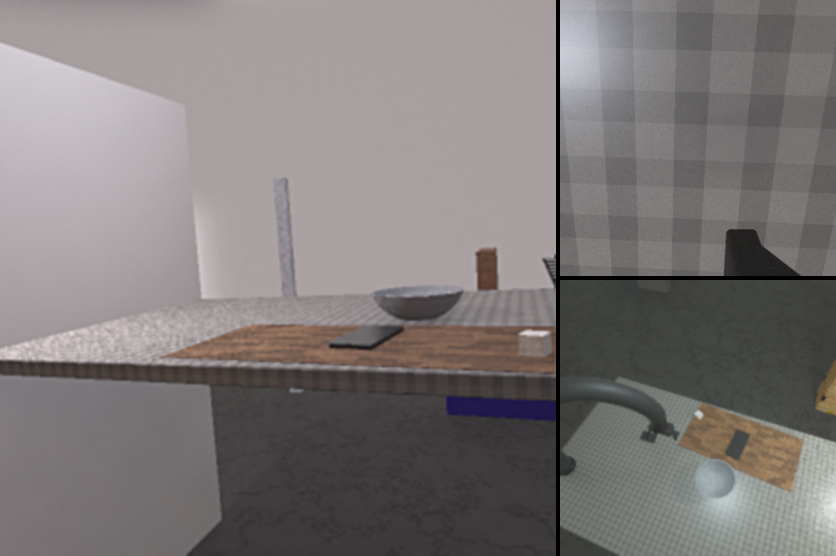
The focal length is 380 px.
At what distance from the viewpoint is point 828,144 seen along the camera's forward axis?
128 mm

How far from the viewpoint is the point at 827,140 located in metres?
0.127

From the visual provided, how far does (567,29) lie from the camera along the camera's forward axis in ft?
0.372

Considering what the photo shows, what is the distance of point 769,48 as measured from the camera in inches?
4.57

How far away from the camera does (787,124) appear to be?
125mm

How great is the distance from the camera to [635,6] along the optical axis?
0.111 m

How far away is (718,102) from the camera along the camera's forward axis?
122mm

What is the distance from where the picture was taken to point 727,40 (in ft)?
0.378

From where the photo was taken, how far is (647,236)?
0.141 meters
